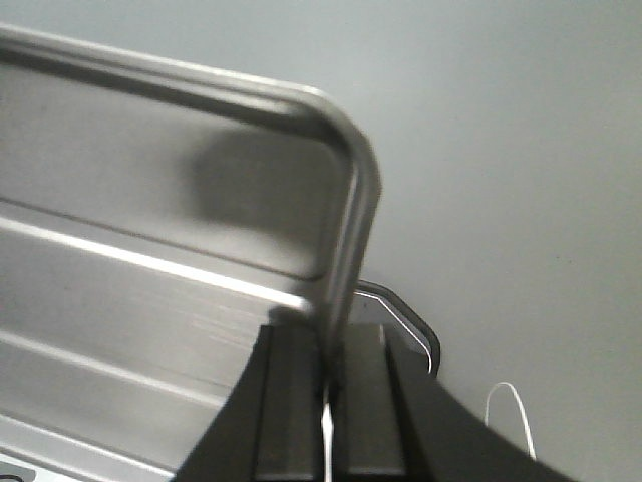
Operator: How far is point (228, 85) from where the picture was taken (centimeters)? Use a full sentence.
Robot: The camera sees point (228, 85) at a depth of 11.7 cm.
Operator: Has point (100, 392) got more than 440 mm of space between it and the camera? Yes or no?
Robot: No.
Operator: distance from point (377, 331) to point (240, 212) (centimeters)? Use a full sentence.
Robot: Measured in 3D, the distance from point (377, 331) to point (240, 212) is 5.1 cm.
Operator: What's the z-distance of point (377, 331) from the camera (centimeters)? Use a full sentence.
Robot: The camera sees point (377, 331) at a depth of 11.5 cm.
